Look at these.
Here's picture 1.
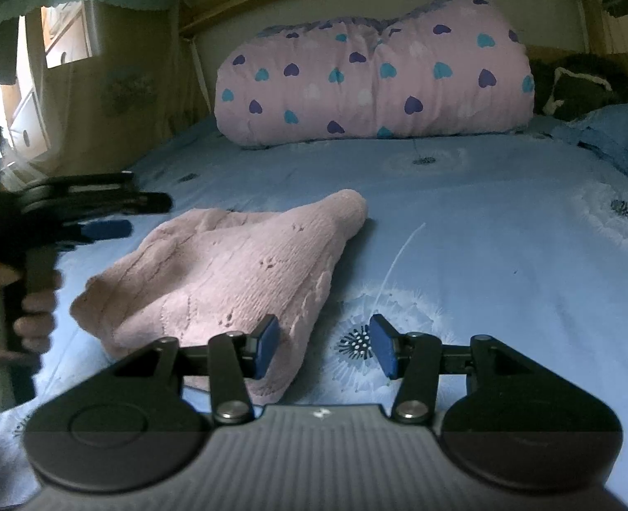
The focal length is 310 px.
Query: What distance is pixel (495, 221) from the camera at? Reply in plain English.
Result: The camera is separated from pixel (495, 221) by 11.8in.
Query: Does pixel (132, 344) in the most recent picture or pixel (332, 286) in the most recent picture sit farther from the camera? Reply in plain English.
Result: Out of pixel (132, 344) in the most recent picture and pixel (332, 286) in the most recent picture, the one further from the camera is pixel (332, 286) in the most recent picture.
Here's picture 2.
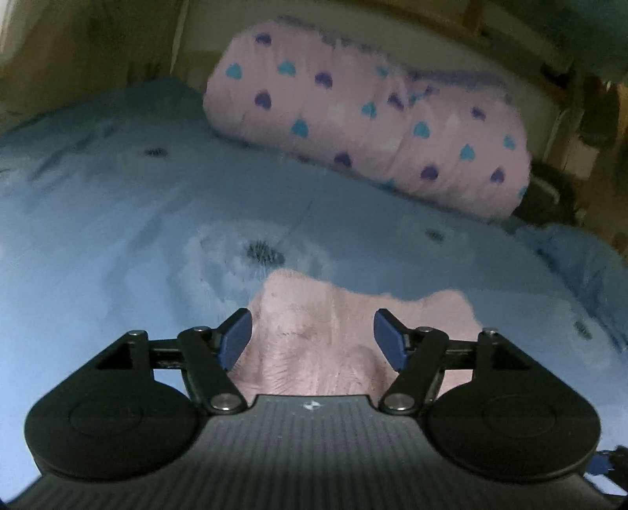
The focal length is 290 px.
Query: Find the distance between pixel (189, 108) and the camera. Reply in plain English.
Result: The estimated depth of pixel (189, 108) from the camera is 38.1in.
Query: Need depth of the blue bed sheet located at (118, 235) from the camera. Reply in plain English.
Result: The estimated depth of the blue bed sheet located at (118, 235) from the camera is 11.3in.
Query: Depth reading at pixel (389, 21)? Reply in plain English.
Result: The distance from the camera to pixel (389, 21) is 36.6in.
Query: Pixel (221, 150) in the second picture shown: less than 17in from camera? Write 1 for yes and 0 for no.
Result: 0
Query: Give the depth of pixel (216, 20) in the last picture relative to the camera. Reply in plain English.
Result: Relative to the camera, pixel (216, 20) in the last picture sits at a depth of 38.4in.
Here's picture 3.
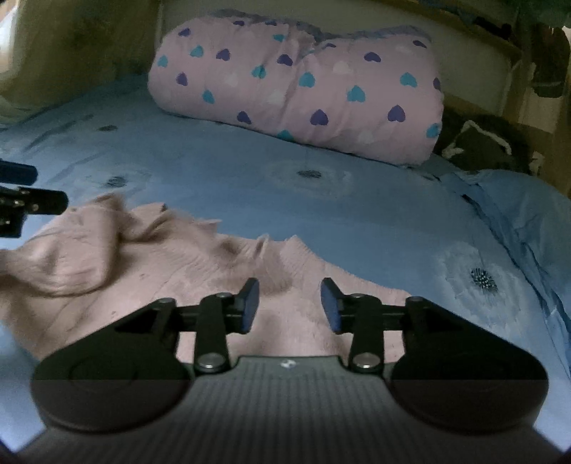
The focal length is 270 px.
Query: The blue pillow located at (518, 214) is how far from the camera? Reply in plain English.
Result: Looking through the camera, the blue pillow located at (518, 214) is about 16.7in away.
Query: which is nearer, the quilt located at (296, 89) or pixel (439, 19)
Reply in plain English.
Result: Between the quilt located at (296, 89) and pixel (439, 19), the one more in the foreground is the quilt located at (296, 89).
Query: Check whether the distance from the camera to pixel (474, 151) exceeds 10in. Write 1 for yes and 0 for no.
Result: 1
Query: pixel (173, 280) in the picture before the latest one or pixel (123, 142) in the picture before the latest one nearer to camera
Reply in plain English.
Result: Out of pixel (173, 280) in the picture before the latest one and pixel (123, 142) in the picture before the latest one, closest to the camera is pixel (173, 280) in the picture before the latest one.
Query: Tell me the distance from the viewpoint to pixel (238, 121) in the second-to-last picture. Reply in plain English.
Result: The distance from the camera to pixel (238, 121) in the second-to-last picture is 25.3in.
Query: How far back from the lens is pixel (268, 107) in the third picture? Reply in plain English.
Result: Pixel (268, 107) in the third picture lies at roughly 24.0in from the camera.
